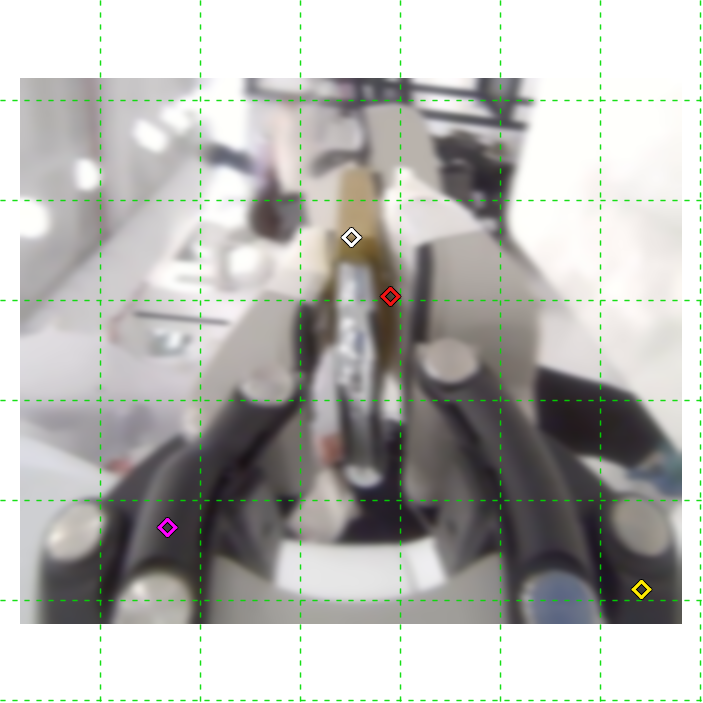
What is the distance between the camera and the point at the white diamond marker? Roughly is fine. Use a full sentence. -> The point at the white diamond marker is at a depth of 11 centimeters.
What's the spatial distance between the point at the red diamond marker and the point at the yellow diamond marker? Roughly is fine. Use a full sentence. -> Measured in 3D, the distance from the point at the red diamond marker to the point at the yellow diamond marker is 7 centimeters.
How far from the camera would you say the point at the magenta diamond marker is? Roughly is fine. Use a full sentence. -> The depth of the point at the magenta diamond marker is 7 centimeters.
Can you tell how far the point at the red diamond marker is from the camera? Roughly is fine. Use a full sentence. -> The camera is separated from the point at the red diamond marker by 11 centimeters.
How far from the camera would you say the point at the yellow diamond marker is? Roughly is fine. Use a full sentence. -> The point at the yellow diamond marker sits 7 centimeters from the camera.
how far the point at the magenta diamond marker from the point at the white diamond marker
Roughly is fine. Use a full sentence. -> From the point at the magenta diamond marker to the point at the white diamond marker it is 6 centimeters.
